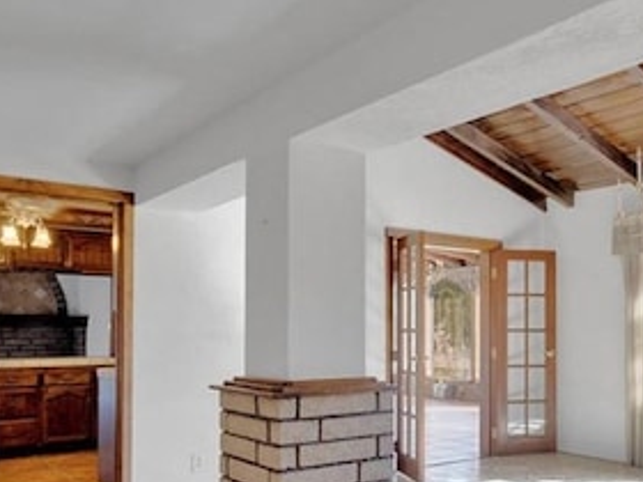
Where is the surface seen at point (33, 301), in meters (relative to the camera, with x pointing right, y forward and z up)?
(-2.96, 7.72, -0.68)

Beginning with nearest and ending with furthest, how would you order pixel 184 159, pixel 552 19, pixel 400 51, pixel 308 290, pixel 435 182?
pixel 552 19, pixel 400 51, pixel 308 290, pixel 184 159, pixel 435 182

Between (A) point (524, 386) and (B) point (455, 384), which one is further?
(B) point (455, 384)

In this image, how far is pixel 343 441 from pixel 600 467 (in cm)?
359

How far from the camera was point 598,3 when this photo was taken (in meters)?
1.80

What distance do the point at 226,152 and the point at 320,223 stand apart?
2.61ft

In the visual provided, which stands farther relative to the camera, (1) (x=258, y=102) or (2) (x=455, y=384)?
(2) (x=455, y=384)

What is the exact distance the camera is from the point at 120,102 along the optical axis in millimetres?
3535

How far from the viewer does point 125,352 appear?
465 cm

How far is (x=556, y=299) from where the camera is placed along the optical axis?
6.45 meters

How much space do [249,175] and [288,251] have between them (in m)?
0.58

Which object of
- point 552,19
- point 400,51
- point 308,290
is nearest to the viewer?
point 552,19

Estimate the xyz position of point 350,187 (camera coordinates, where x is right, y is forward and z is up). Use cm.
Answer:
(15, 319, 23)

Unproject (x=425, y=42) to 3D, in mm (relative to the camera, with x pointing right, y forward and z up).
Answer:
(364, 2392, 656)

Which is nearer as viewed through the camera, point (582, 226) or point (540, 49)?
point (540, 49)

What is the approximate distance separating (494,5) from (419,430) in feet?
12.6

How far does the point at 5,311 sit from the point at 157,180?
12.9ft

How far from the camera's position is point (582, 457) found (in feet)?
19.3

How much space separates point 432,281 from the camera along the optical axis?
1237 cm

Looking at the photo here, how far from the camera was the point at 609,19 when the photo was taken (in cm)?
187

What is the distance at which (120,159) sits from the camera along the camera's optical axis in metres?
4.62

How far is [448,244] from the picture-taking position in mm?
6141

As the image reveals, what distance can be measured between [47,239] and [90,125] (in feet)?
10.1
